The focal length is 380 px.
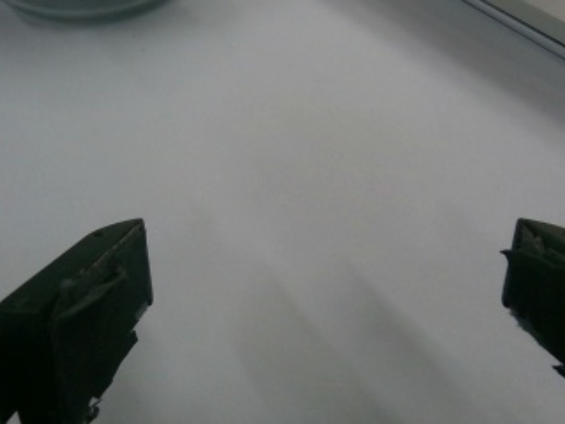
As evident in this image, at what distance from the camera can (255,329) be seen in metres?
0.129

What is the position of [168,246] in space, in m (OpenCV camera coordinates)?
(-0.042, 0.013, 0.144)

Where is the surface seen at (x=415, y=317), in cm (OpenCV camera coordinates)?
(4.7, 3.7, 13.2)

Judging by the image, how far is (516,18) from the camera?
20.8cm

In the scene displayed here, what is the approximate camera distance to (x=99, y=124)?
172 mm

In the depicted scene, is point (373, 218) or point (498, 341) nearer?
point (498, 341)

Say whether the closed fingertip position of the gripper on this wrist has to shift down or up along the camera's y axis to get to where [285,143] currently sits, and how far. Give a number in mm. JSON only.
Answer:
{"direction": "up", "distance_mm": 39}

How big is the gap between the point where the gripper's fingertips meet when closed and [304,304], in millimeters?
33

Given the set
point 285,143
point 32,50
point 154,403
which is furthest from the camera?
point 32,50

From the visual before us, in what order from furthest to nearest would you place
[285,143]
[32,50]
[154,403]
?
[32,50]
[285,143]
[154,403]

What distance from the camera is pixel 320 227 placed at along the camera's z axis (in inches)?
5.87

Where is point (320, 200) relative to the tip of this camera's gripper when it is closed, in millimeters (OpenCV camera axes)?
(4, -13, 43)

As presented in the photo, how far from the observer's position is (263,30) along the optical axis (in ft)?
0.681

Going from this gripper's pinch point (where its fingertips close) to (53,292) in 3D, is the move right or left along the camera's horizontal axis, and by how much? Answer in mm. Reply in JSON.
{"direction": "left", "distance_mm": 49}

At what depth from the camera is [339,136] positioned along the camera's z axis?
0.172 m

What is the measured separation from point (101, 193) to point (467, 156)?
6.14 inches

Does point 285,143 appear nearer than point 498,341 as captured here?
No

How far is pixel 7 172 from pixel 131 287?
11.6 centimetres

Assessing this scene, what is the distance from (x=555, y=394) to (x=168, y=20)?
0.782ft

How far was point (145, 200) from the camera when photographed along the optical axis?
0.153 metres

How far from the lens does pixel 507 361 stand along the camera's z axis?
0.125 metres

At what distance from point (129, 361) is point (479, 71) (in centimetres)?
20.7

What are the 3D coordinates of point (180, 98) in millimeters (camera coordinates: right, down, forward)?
(-48, -53, 181)

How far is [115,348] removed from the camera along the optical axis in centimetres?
7.5

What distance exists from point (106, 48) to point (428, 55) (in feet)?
0.547

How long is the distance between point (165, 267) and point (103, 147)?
0.064m

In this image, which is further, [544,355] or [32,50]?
[32,50]
